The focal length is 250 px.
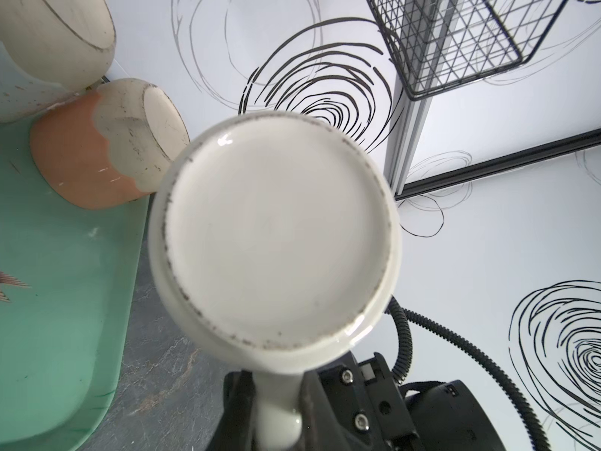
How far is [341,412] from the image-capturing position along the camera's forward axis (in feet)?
0.449

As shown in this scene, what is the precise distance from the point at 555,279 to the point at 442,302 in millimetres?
241

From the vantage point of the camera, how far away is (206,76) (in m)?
0.355

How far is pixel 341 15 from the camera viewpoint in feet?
1.104

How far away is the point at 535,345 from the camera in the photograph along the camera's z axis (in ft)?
1.940

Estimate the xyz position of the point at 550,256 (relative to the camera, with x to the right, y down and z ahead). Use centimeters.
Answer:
(58.2, 6.7, 64.6)

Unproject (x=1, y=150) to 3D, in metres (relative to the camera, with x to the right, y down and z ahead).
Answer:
(-0.211, -0.050, 0.159)

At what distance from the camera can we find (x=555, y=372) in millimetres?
570

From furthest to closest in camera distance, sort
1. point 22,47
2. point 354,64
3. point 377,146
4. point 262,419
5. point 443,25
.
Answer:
point 377,146, point 354,64, point 443,25, point 22,47, point 262,419

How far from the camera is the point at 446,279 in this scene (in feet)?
2.190

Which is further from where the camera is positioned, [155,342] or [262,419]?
[155,342]

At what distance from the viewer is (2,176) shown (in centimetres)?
15.6

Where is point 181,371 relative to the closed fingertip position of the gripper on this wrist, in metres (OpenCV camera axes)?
(-0.137, 0.115, 0.200)

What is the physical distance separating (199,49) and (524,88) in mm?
582

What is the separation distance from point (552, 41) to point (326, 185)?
1.908 feet

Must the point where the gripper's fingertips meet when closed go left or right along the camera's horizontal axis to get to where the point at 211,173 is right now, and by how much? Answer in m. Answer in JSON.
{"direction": "left", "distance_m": 0.019}

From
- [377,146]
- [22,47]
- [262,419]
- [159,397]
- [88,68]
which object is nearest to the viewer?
[262,419]

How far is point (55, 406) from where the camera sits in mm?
158

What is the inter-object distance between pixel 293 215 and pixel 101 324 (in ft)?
0.753

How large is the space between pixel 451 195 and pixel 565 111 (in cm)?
25.9

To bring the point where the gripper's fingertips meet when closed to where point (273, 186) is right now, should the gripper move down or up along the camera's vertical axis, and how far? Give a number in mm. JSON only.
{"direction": "up", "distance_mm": 63}

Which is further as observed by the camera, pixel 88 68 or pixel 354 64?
pixel 354 64

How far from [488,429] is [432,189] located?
64.5 cm

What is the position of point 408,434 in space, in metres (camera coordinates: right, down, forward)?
(0.060, 0.110, 0.146)

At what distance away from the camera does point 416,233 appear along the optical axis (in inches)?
28.38

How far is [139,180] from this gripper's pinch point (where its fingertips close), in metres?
0.184

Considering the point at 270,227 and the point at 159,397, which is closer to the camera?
the point at 270,227
